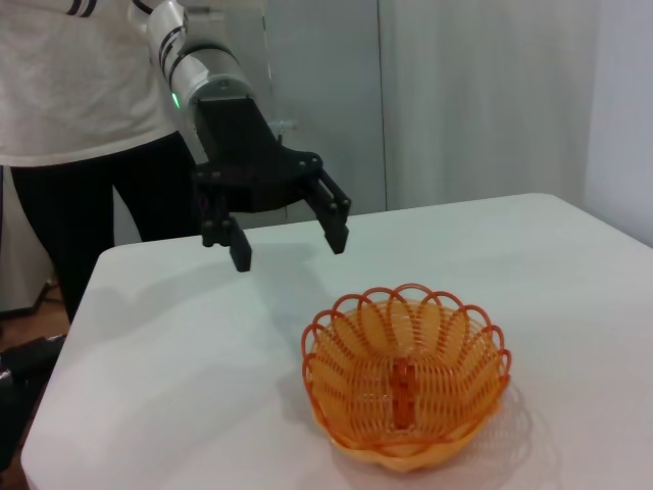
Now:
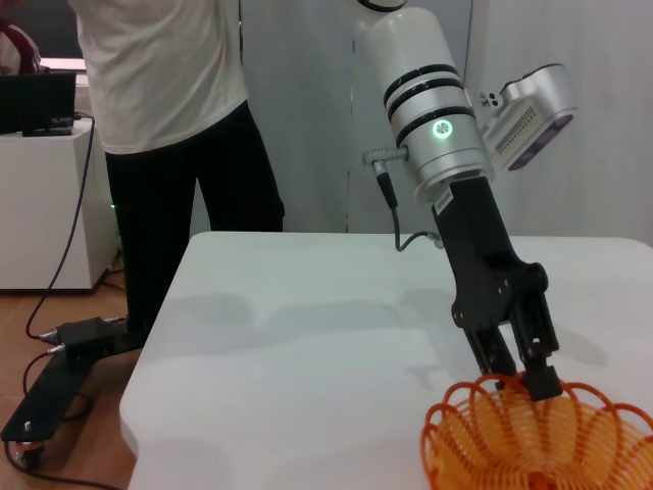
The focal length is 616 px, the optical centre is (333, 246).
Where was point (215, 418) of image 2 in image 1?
[122, 450]
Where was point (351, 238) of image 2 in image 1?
[267, 230]
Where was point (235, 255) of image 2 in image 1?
[145, 267]
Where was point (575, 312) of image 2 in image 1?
[487, 275]
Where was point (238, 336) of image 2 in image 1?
[147, 356]
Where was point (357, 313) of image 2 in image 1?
[272, 311]
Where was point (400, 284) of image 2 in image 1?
[316, 272]
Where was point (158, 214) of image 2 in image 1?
[79, 226]
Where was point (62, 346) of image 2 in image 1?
[8, 372]
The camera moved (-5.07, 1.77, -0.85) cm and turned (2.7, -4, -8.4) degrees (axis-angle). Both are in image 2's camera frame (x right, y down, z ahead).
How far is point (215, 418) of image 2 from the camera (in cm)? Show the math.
In image 1: (122, 450)
Lens distortion: small
Without the rotation = (122, 450) rotated by (-2.7, 4, 8.4) degrees = (137, 448)
Parallax in x = 137 − 215 = -78 px
Pixels from centre = 137 − 333 = -196 px
Depth = (focal length × move right − pixels from centre × move ahead) / parallax = (616 × (-5.07) − (-196) × (-0.85)) / (-78) = (-3123.12 − 166.6) / (-78) = -3289.72 / (-78) = 42.2 cm
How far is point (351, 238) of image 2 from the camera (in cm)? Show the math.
In image 1: (267, 230)
Lens distortion: small
Without the rotation = (267, 230) rotated by (-2.7, 4, 8.4) degrees = (311, 253)
Parallax in x = 311 − 351 = -40 px
Pixels from centre = 311 − 333 = -22 px
Depth = (focal length × move right − pixels from centre × move ahead) / parallax = (616 × (-5.07) − (-22) × (-0.85)) / (-40) = (-3123.12 − 18.7) / (-40) = -3141.82 / (-40) = 78.5 cm
